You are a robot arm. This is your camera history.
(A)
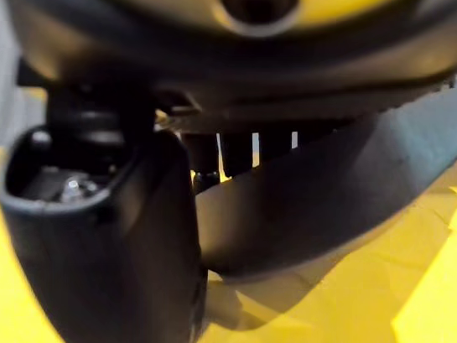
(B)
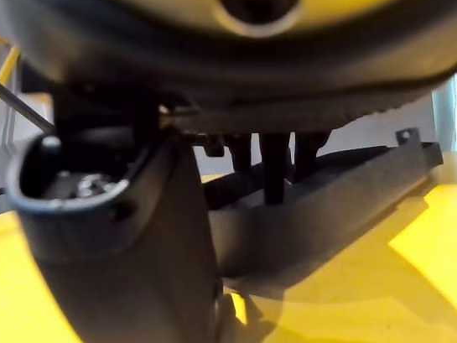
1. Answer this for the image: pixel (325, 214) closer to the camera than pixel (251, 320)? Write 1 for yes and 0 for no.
0
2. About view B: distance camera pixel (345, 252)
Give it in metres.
~0.13 m.
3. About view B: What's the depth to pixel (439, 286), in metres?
~0.10 m.
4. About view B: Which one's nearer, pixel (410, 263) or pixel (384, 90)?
Pixel (384, 90).
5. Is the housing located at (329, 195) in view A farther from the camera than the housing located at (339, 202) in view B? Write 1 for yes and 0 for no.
0
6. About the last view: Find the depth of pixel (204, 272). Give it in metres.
~0.07 m.
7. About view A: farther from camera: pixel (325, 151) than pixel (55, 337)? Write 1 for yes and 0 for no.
0
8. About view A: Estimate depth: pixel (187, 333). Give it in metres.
~0.06 m.
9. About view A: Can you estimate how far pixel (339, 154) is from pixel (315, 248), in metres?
~0.03 m.
